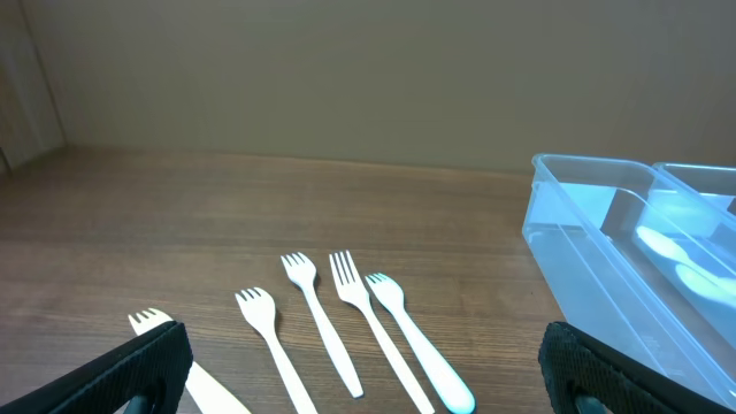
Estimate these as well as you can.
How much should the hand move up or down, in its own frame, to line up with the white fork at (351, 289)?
15.2 cm down
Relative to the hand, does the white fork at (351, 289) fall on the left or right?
Left
